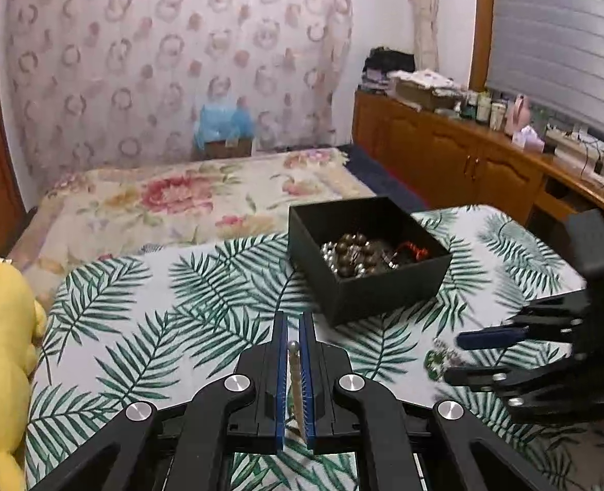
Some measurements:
Between the spot at pixel (70, 233) and the spot at pixel (515, 283), the more distant from the lens is the spot at pixel (70, 233).
From the lens, the spot at pixel (294, 64) is about 187 centimetres away.
Relative to the camera, the spot at pixel (306, 471) sits at a depth of 17 centimetres.
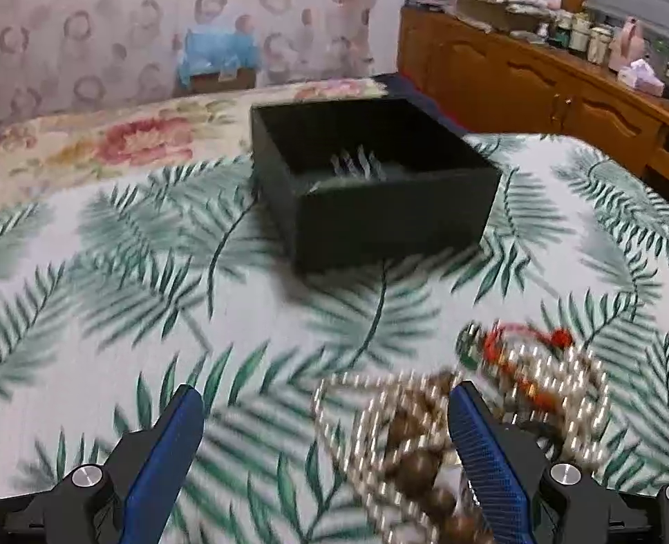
Between the spot at pixel (389, 92) and the spot at pixel (258, 22), the more distant from the lens is the spot at pixel (258, 22).
From the lens, the spot at pixel (63, 207) is about 28 centimetres away.
Relative to the camera, the spot at pixel (368, 348) sits at a depth of 20 centimetres.
